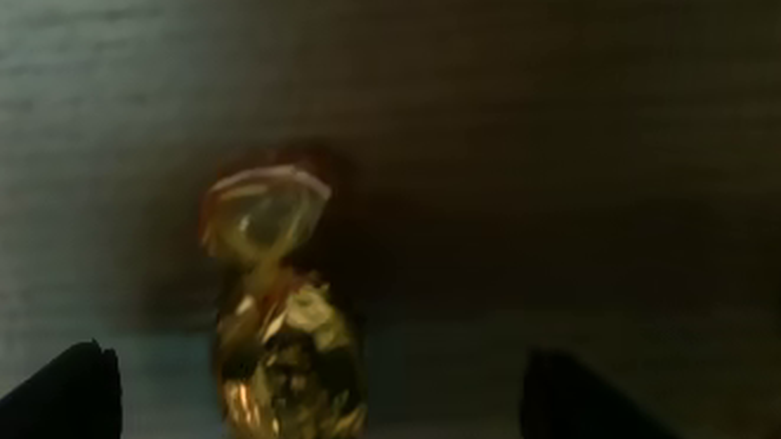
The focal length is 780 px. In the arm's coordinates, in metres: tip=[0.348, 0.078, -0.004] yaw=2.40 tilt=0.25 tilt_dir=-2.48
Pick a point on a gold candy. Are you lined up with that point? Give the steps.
Gold candy: at (284, 355)
Spot straight below the gripper: (333, 350)
Gap right in the picture ≈ -0.007 m
Gap up in the picture ≈ 0.002 m
Picture right, in the arm's axes = (cos(yaw), sin(yaw)) = (cos(2.40), sin(2.40)) = (-0.737, 0.675)
Picture up, in the arm's axes = (-sin(yaw), cos(yaw)) = (-0.675, -0.737)
Move = gap right × picture right + gap up × picture up = -0.007 × (-0.737, 0.675) + 0.002 × (-0.675, -0.737) = (0.004, -0.006) m
Goal = tip + move = (0.348, 0.078) + (0.004, -0.006) = (0.352, 0.072) m
Distance to move = √(0.004² + (-0.006)²) = 0.007 m
Lined up (within 0.02 m)? 0.007 < 0.02, so yes
